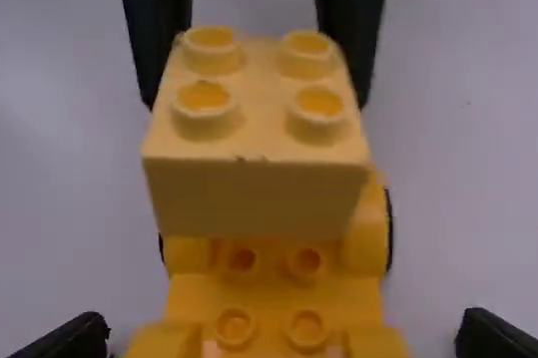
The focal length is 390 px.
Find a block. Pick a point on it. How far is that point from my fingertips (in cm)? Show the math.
Where the fingertips would meet: pixel (284, 332), depth ≈ 9.5 cm
Block: pixel (255, 189), depth ≈ 5.8 cm
Forward = object depth − fingertip depth = 5.8 − 9.5 = -3.7 cm
Right of the fingertips ≈ -0.5 cm
Down from the fingertips ≈ -3.5 cm
Straight-line distance = √(forward² + right² + down²) = √((-3.7)² + (-0.5)² + (-3.5)²) = 5.1 cm
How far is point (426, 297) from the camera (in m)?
0.12
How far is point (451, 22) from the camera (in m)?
0.22
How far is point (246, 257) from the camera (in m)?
0.08
